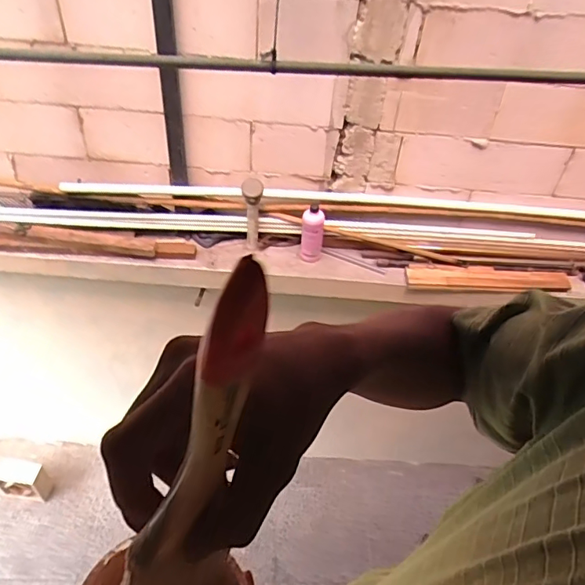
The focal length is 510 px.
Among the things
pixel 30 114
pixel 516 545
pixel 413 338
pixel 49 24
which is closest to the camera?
pixel 516 545

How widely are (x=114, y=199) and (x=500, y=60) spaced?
4.525ft

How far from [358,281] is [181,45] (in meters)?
1.009

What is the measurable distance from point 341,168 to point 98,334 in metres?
1.302

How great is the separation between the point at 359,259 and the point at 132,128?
93.8cm

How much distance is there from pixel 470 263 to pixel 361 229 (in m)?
0.437

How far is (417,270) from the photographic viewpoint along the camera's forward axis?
192.2 centimetres

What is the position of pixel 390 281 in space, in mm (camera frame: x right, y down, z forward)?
(368, -40, 1922)

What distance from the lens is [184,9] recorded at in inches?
60.97

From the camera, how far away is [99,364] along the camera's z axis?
2411 millimetres

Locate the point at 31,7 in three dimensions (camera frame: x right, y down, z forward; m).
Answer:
(-0.784, -0.857, 1.532)

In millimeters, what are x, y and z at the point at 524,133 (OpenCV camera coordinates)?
(759, -520, 1669)

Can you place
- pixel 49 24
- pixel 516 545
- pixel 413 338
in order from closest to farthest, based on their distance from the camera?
pixel 516 545 → pixel 413 338 → pixel 49 24

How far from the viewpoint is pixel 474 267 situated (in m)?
1.942

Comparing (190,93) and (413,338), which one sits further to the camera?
(190,93)

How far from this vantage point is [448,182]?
181.1cm

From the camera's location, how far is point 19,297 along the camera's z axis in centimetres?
211.5

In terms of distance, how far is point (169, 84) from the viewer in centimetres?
158.8

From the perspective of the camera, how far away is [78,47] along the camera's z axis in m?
1.586

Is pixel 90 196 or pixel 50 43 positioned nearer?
pixel 50 43

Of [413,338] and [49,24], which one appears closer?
[413,338]

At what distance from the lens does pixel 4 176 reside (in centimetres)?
191.2

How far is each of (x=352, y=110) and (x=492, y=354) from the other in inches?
56.96
